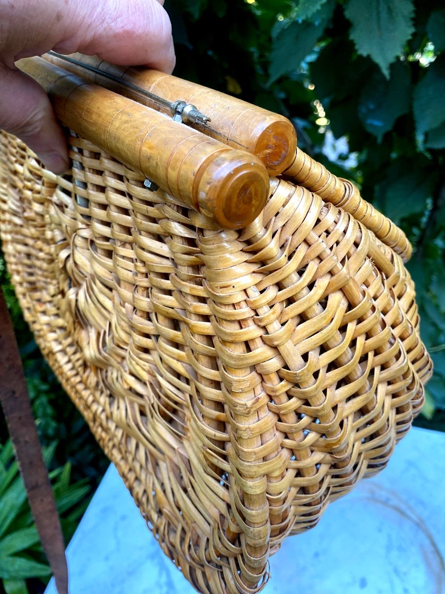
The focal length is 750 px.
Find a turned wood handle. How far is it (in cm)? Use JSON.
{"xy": [210, 103], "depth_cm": 42.6}
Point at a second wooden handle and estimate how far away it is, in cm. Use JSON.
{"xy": [159, 146], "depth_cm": 39.7}
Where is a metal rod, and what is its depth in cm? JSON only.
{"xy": [144, 92], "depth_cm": 45.8}
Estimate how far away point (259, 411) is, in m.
0.432
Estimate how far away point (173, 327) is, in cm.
49.0
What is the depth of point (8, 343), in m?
0.632
